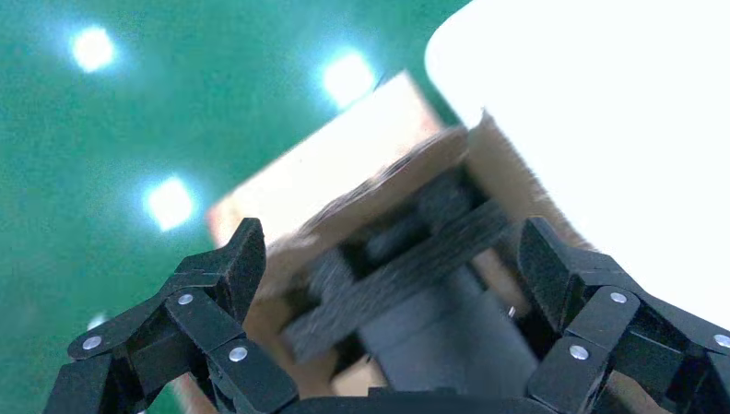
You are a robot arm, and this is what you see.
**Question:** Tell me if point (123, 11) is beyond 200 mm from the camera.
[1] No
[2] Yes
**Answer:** [2] Yes

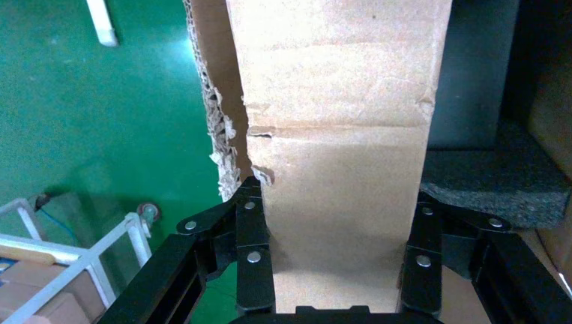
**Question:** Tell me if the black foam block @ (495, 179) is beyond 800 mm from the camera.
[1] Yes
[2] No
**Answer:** [2] No

